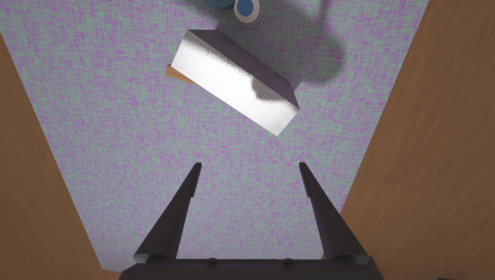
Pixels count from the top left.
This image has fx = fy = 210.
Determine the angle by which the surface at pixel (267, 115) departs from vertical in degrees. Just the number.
90
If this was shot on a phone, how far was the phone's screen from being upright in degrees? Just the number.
62
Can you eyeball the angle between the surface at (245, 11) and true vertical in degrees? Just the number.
89
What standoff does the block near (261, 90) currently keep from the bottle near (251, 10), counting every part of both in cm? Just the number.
4.8
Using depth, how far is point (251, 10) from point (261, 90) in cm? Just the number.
16.0
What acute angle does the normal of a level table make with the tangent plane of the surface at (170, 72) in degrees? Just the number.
90
